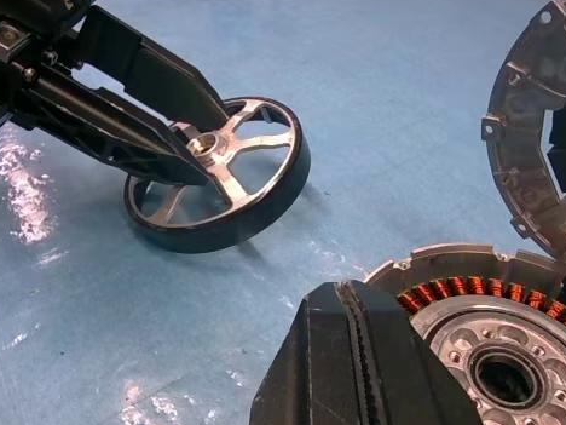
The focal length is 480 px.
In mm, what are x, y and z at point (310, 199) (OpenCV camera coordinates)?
(13, -6, 235)

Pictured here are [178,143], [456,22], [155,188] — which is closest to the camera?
[178,143]

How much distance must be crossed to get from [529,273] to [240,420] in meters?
0.109

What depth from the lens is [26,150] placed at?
26.6cm

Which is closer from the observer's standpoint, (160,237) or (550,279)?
(550,279)

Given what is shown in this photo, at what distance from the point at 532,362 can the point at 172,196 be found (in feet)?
0.525

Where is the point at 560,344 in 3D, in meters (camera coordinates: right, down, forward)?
(0.082, 0.039, 0.137)

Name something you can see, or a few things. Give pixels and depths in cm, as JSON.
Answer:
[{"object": "motor housing", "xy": [524, 388], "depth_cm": 13.1}]

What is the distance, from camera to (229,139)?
0.715ft

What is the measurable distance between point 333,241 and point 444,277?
0.061 m

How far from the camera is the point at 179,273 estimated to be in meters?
0.197

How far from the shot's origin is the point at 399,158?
0.265 m

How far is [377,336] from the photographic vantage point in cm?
7.5

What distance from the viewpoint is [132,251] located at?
20.7 centimetres

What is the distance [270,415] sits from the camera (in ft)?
0.213

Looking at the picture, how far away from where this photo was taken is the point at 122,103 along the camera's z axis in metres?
0.180

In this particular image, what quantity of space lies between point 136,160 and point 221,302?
6.4 cm

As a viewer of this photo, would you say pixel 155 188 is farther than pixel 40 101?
Yes
